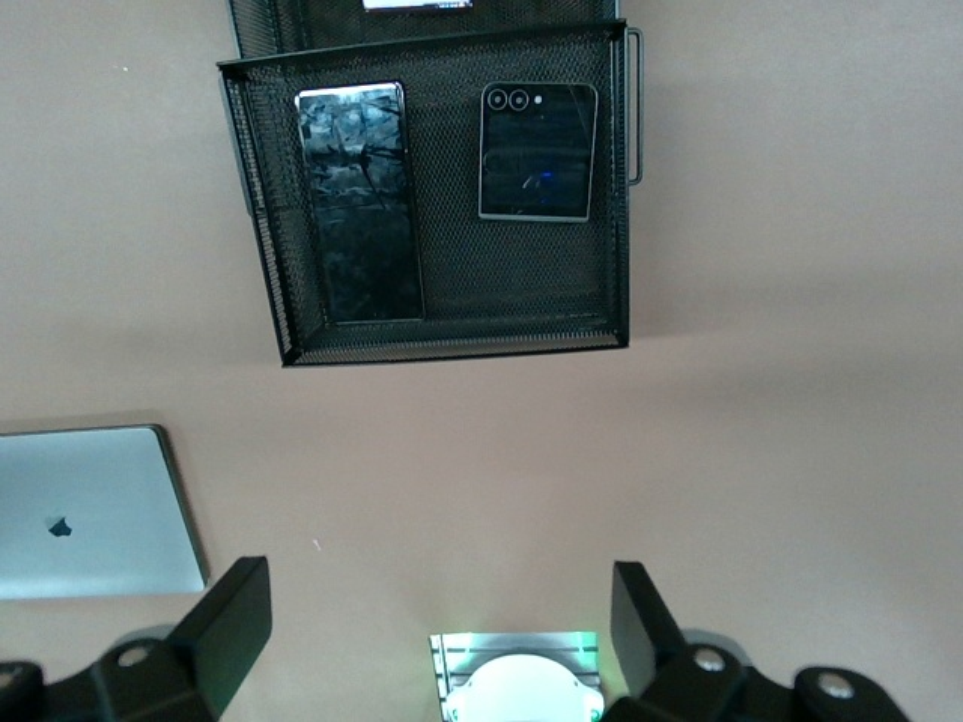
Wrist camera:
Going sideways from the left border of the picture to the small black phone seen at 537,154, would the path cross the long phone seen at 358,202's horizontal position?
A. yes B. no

A.

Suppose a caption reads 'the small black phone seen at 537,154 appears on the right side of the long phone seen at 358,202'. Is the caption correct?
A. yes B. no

A.

